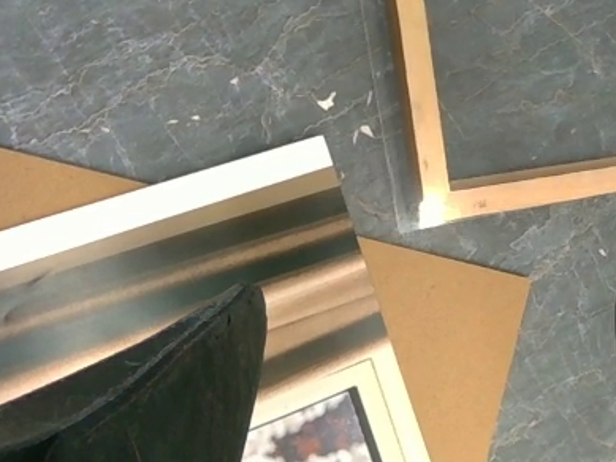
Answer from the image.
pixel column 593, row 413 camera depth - 39 centimeters.
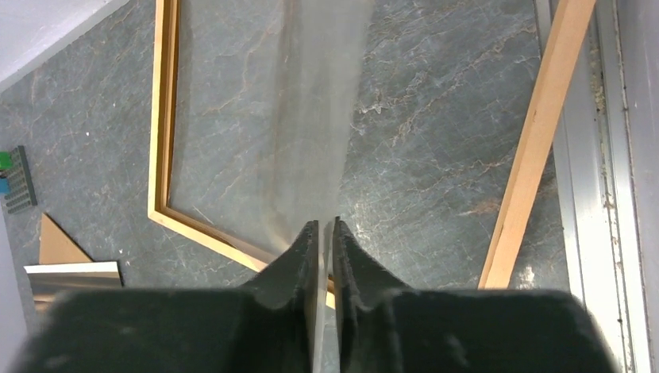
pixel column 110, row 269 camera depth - 57 centimeters.
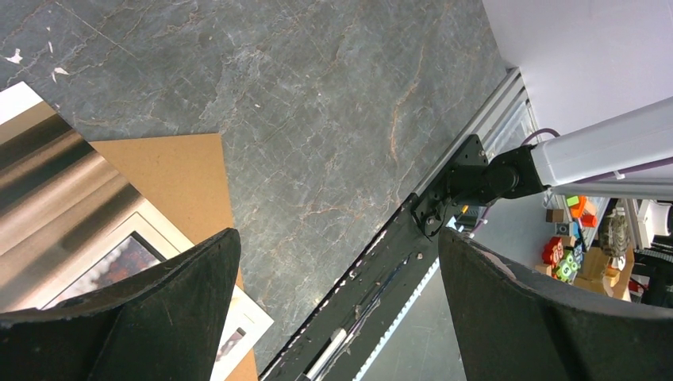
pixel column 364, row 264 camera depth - 45 centimeters.
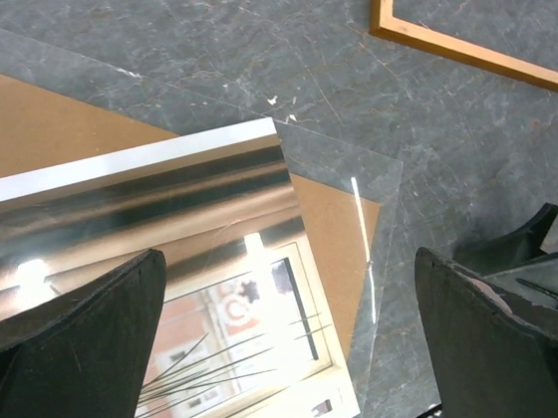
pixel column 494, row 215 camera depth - 50 centimeters.
